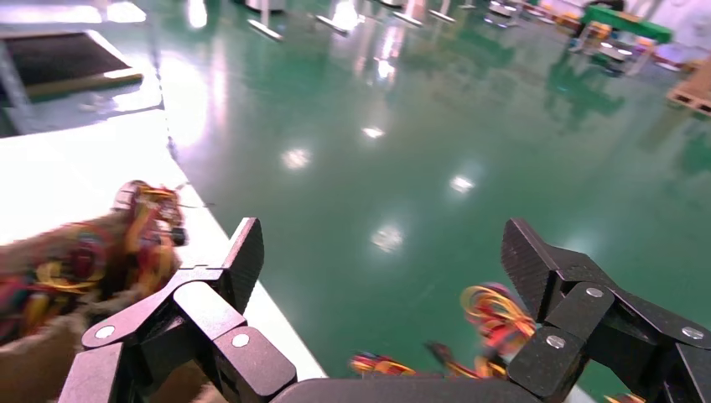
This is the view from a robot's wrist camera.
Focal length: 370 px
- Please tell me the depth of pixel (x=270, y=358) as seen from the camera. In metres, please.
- It's 0.075 m away.
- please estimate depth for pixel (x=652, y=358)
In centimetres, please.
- Roughly 8.7 cm.
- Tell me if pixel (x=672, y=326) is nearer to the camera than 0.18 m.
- yep
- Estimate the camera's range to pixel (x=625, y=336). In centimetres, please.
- Looks like 8.9 cm.
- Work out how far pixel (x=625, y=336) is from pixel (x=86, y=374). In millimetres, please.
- Close to 121 mm.
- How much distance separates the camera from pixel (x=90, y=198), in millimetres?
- 778 mm or so.
